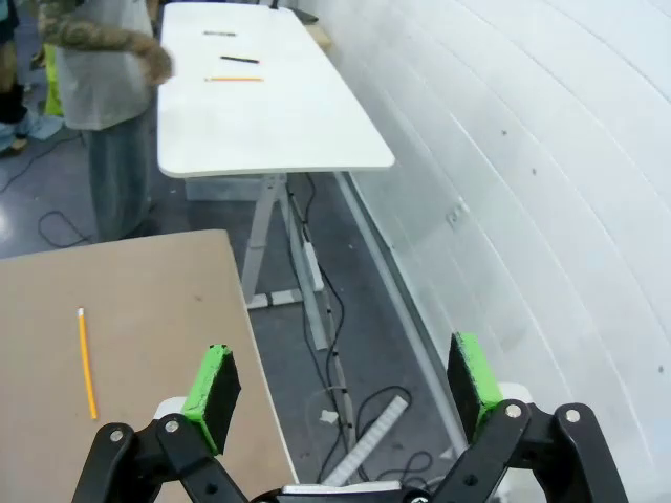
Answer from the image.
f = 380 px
Is the surface at x=333, y=195 nearer the camera than the orange pen @ x=86, y=361, or is it the reverse? Looking at the surface at x=333, y=195 and the orange pen @ x=86, y=361, the camera sits closer to the orange pen @ x=86, y=361.
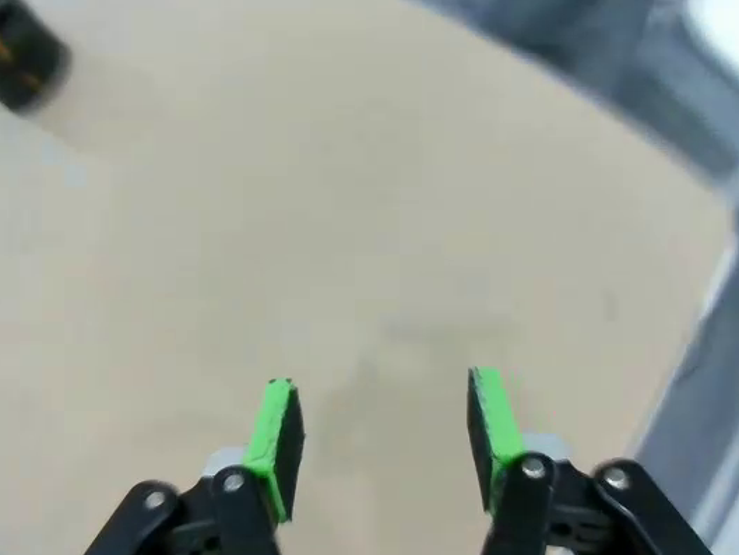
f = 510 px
Is the surface at x=90, y=140 nearer the camera than the pen holder @ x=11, y=41, or is it the reverse? Looking at the surface at x=90, y=140 and the pen holder @ x=11, y=41, the camera sits closer to the pen holder @ x=11, y=41.
